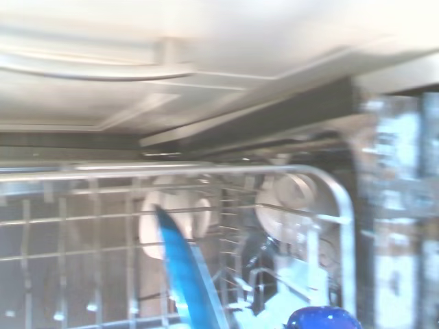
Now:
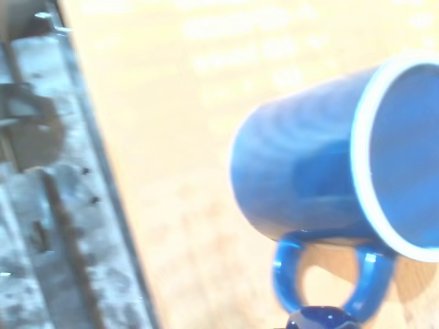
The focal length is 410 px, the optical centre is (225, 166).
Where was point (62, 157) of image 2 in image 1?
out of view
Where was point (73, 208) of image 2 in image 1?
out of view
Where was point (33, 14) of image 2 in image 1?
out of view
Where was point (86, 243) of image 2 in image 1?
out of view
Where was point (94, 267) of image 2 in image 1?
out of view
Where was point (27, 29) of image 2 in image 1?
out of view
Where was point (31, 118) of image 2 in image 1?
out of view
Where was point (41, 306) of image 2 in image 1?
out of view
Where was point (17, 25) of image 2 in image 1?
out of view
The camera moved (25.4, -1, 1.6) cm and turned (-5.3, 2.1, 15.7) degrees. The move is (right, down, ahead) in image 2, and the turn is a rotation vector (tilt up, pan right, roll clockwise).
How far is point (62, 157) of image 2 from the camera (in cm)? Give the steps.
Match in image 1: out of view, so can't triangulate
Estimated depth: about 26.4 cm
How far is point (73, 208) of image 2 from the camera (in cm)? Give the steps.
Match in image 1: out of view, so can't triangulate
Estimated depth: about 26.5 cm
